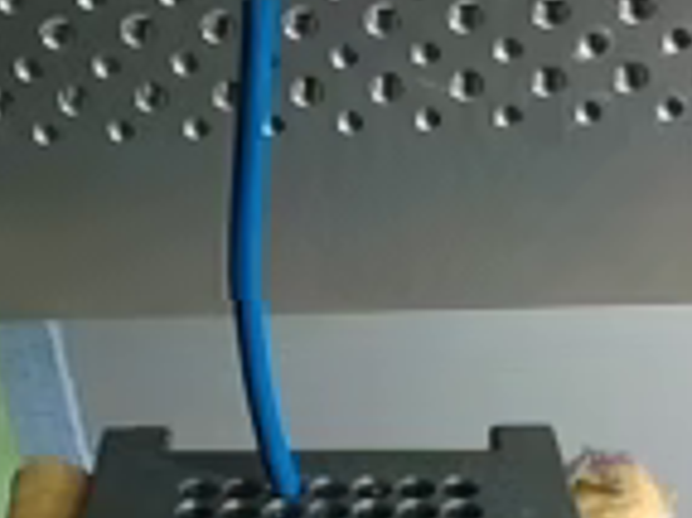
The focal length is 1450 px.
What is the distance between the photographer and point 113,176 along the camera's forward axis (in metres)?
0.387

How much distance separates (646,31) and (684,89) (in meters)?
0.020

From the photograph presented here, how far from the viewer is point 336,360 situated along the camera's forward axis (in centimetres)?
44.4

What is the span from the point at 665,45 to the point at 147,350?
18.9 cm

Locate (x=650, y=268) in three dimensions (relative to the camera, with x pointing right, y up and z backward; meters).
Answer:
(0.084, -0.003, -0.402)

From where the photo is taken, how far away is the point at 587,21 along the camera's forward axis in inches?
13.77

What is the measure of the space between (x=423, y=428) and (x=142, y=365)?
91 millimetres

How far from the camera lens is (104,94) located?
36.9 cm

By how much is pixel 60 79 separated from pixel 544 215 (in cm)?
13.2

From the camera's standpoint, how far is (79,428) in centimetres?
48.5

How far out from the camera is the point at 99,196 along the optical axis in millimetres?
391

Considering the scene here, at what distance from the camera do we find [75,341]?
46.3cm

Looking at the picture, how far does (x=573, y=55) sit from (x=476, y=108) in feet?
0.092

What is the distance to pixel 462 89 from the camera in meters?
0.368

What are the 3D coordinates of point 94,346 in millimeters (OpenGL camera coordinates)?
(-80, -28, -461)

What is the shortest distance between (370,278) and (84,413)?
0.420 ft

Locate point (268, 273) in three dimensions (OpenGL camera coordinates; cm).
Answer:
(-2.2, -0.4, -40.9)

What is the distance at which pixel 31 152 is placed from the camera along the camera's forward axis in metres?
0.382
